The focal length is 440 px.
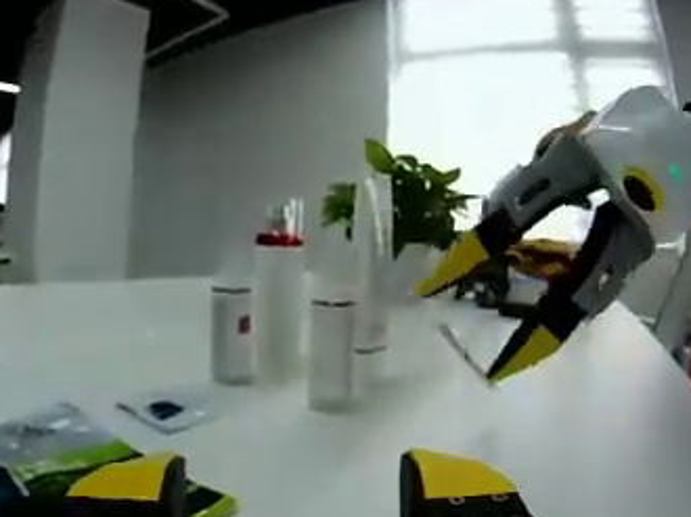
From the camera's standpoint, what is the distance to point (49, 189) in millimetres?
2107

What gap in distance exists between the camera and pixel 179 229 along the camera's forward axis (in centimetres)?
315.4

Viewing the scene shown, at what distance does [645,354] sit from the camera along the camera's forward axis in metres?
0.489

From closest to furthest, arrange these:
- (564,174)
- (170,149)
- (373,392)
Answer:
(564,174)
(373,392)
(170,149)

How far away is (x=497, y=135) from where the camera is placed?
2.219 meters

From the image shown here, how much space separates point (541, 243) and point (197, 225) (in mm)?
2550

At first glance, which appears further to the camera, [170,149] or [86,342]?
[170,149]

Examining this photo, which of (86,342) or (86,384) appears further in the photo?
(86,342)

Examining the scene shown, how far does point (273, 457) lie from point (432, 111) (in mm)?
2395

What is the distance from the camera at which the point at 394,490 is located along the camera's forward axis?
207 mm

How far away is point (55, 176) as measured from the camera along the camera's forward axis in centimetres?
213.8

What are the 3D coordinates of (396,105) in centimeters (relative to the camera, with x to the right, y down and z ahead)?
(31.5, -88.2, 246.0)

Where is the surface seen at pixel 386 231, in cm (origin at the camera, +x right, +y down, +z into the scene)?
(3.5, -2.3, 37.7)

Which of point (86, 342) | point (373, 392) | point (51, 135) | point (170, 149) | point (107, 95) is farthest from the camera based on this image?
point (170, 149)

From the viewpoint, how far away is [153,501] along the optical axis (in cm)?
7.5

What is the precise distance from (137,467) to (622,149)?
22.8 cm

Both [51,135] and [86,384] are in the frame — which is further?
[51,135]

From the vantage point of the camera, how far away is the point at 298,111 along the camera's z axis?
8.950ft

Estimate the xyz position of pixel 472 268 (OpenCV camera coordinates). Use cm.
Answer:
(7.2, 0.6, 24.3)

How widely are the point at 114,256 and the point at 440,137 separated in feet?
6.923

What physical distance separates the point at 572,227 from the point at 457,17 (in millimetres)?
1357

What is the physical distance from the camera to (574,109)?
2.027 meters

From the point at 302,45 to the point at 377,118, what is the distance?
816 mm
